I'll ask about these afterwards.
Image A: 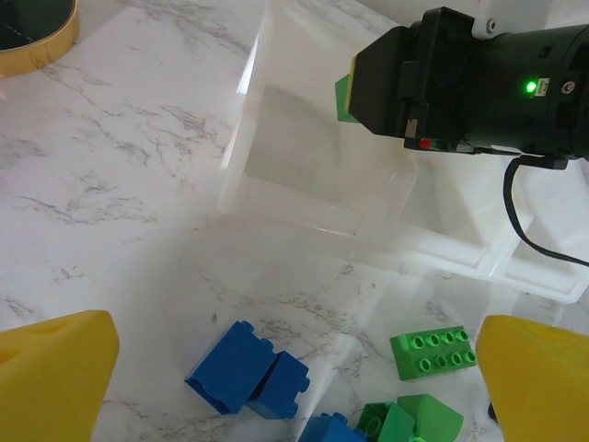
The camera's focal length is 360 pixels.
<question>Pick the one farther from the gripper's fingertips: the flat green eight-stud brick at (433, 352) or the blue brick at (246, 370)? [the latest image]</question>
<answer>flat green eight-stud brick</answer>
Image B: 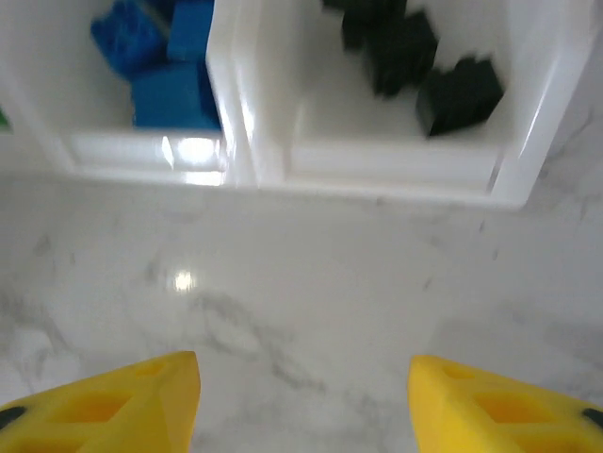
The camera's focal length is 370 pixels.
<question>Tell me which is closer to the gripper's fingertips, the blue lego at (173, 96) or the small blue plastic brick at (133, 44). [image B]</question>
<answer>blue lego</answer>
